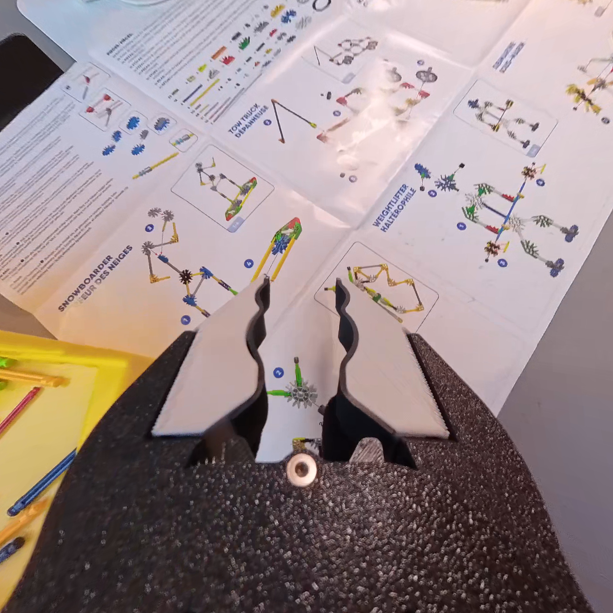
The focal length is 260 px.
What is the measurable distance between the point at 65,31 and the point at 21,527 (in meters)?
0.40

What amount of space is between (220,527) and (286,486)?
1.2 cm

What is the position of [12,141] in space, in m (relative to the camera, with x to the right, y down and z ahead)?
(-0.244, -0.137, 0.216)

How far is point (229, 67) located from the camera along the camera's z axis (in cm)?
23.1

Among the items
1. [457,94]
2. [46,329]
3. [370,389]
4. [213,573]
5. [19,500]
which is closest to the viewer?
[213,573]

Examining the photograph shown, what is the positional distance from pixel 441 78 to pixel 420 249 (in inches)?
6.41

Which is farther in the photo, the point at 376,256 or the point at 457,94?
the point at 457,94

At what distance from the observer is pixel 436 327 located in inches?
6.89

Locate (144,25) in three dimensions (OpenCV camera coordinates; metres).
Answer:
(-0.150, -0.262, 0.241)

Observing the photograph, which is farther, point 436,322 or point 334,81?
point 334,81

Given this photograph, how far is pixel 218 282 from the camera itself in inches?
7.30

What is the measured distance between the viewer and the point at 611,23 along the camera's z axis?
232mm

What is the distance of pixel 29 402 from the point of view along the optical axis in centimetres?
16.6

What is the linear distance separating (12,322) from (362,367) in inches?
9.59

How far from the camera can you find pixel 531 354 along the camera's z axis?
170 mm

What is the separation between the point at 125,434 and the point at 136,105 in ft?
0.91

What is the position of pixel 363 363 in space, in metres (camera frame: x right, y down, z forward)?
(0.018, 0.018, 0.082)

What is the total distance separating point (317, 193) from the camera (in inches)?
7.90

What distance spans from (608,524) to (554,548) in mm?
185

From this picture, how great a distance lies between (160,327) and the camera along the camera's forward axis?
7.01 inches

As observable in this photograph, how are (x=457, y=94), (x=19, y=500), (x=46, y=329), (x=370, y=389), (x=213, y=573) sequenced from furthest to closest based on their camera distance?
(x=457, y=94), (x=46, y=329), (x=19, y=500), (x=370, y=389), (x=213, y=573)

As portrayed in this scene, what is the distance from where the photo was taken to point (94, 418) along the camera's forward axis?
118mm
